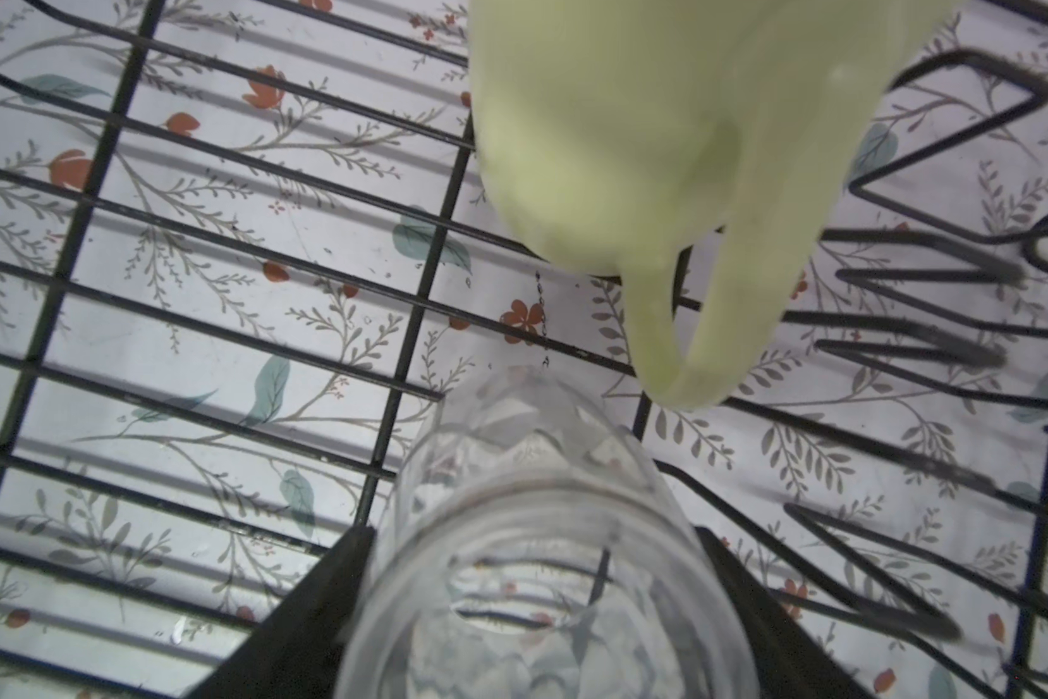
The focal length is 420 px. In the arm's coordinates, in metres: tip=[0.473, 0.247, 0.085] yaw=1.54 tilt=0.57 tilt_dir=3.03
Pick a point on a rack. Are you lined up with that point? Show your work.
Rack: at (916, 624)
Where the gripper would land: (523, 476)
Offset right in the picture ≈ 0.155 m
Offset up in the picture ≈ -0.054 m
Picture right, in the arm's axes = (cos(yaw), sin(yaw)) = (cos(1.54), sin(1.54)) = (0.031, 1.000)
Picture up, in the arm's axes = (-sin(yaw), cos(yaw)) = (-1.000, 0.031)
Move = offset right * picture right + offset up * picture up = 0.155 * (0.031, 1.000) + (-0.054) * (-1.000, 0.031) = (0.059, 0.153) m
New position = tip + move = (0.473, 0.247) + (0.059, 0.153) = (0.532, 0.400) m
Distance to move = sqrt(0.059^2 + 0.153^2) = 0.164 m
Lined up (within 0.02 m)? 0.164 >= 0.02, so no
